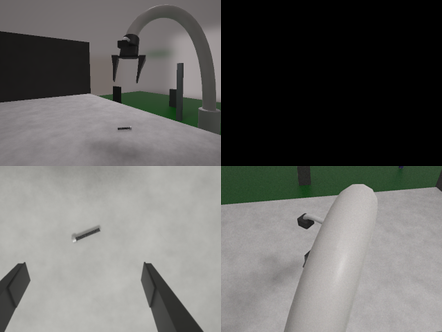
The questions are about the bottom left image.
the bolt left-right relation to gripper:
left
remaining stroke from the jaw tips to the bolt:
16 cm
